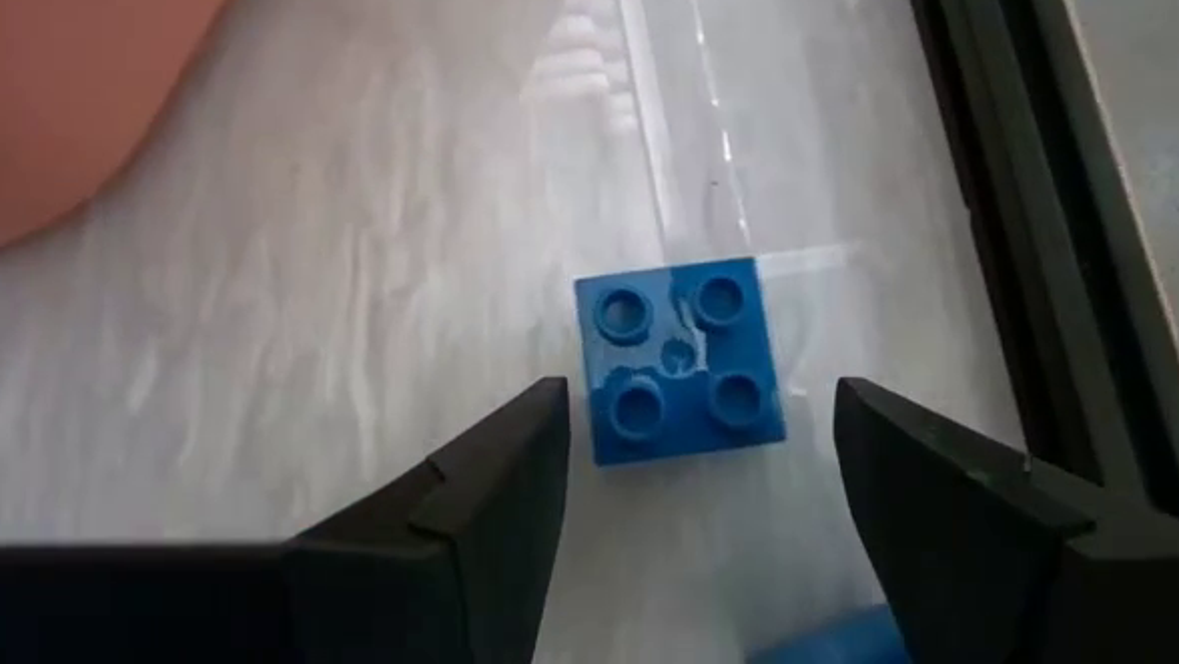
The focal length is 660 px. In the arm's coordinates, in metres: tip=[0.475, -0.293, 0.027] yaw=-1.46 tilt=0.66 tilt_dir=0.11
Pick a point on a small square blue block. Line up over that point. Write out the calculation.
Small square blue block: at (682, 384)
Spot straight below the gripper: (692, 413)
Gap right in the picture ≈ -0.002 m
Gap up in the picture ≈ 0.004 m
Picture right, in the arm's axes = (cos(yaw), sin(yaw)) = (cos(-1.46), sin(-1.46)) = (0.111, -0.994)
Picture up, in the arm's axes = (-sin(yaw), cos(yaw)) = (0.994, 0.111)
Move = gap right · picture right + gap up · picture up = -0.002 · (0.111, -0.994) + 0.004 · (0.994, 0.111) = (0.004, 0.002) m
New position = tip + move = (0.475, -0.293) + (0.004, 0.002) = (0.479, -0.291) m
Distance to move = √(0.004² + 0.002²) = 0.004 m
Lined up before moving (within 0.02 m)? 0.004 < 0.02, so yes
